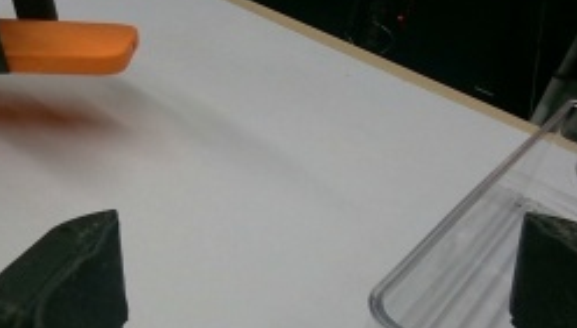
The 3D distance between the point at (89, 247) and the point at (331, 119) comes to 33.0 centimeters.
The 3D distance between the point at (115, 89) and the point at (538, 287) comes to 33.8 centimeters.
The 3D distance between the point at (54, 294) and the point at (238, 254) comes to 18.2 centimeters.
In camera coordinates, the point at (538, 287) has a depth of 9.1 centimeters.
